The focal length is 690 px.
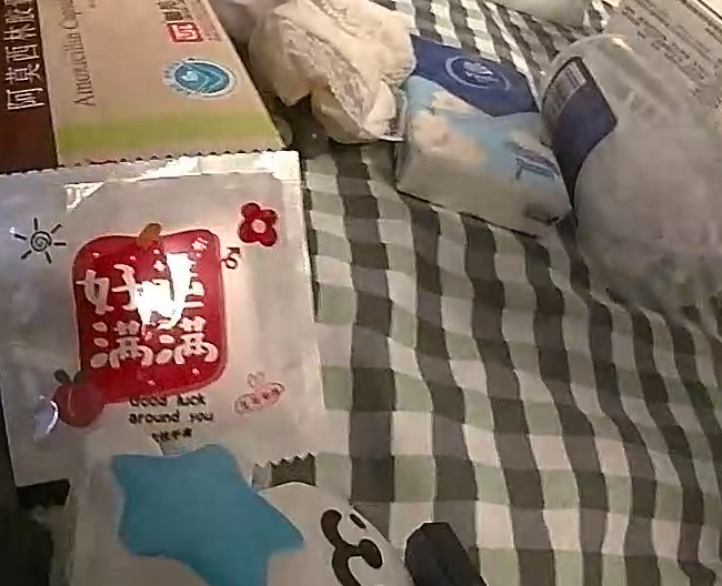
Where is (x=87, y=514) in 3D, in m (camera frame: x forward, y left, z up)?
(0.079, 0.035, -0.028)

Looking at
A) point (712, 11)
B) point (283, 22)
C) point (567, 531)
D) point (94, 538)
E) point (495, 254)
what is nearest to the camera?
point (94, 538)

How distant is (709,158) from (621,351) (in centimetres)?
7.6

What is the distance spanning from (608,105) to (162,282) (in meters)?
0.159

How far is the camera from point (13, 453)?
4.34 inches

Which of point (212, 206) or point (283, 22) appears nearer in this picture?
point (212, 206)

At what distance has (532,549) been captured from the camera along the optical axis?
14.1 cm

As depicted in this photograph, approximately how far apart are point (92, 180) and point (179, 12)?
78 mm

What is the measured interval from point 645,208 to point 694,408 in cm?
6.2

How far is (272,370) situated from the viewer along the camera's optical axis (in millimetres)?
130

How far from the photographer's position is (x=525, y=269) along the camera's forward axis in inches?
7.77

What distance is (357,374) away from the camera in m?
0.153

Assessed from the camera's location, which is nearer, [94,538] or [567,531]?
[94,538]

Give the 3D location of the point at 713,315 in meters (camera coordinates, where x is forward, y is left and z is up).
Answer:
(0.231, -0.133, -0.005)

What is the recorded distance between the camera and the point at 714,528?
165mm

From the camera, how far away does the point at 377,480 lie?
0.458 feet

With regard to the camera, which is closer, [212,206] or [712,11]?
[212,206]

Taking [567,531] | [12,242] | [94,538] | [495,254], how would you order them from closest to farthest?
[94,538] → [12,242] → [567,531] → [495,254]

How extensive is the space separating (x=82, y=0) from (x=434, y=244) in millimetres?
119

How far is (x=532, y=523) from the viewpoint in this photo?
145 millimetres

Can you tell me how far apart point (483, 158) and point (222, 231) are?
3.79 inches

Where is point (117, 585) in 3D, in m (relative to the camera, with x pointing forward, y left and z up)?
(0.070, 0.028, -0.034)

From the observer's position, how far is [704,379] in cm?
20.2
